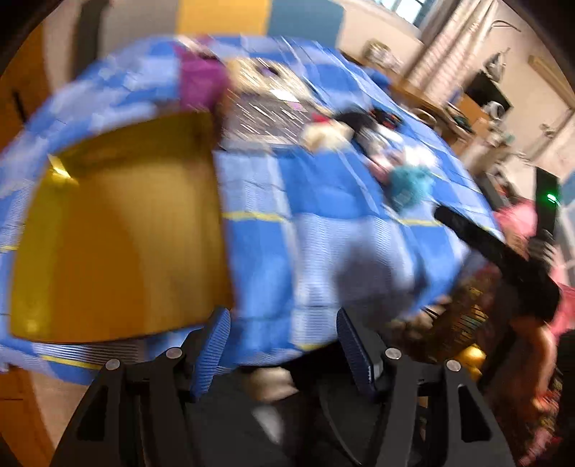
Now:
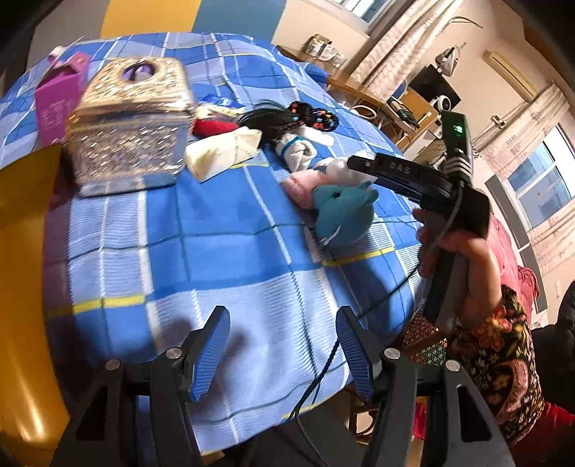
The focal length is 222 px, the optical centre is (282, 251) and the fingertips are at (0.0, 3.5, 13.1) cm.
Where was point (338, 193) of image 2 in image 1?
[407, 174]
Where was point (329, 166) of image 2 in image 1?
[399, 155]
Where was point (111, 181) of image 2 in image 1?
[249, 140]
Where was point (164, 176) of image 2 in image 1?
[285, 145]
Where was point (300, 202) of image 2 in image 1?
[379, 177]
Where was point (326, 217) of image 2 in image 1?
[398, 189]
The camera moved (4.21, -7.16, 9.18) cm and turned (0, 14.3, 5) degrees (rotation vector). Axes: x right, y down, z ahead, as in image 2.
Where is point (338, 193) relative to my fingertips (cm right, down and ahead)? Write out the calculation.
Match in image 1: (407, 174)
Lens distortion: too large to triangulate
Depth by eye ≈ 22.8 cm
Right of the camera ≈ 6.1 cm
Down from the camera ≈ -6.2 cm
From the fingertips = (right, down, depth) − fingertips = (6.1, -6.2, 22.8) − (0.0, 3.5, 13.1) = (6.1, -9.7, 9.7) cm
Would closing now pinch that exact spot? no
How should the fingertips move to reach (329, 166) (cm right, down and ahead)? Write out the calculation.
Match in image 1: (399, 155)
Lens distortion: too large to triangulate
Depth by eye ≈ 25.9 cm
Right of the camera ≈ 5.8 cm
Down from the camera ≈ -10.7 cm
From the fingertips = (right, down, depth) − fingertips = (5.8, -10.7, 25.9) − (0.0, 3.5, 13.1) = (5.8, -14.2, 12.8) cm
Would closing now pinch that exact spot? no
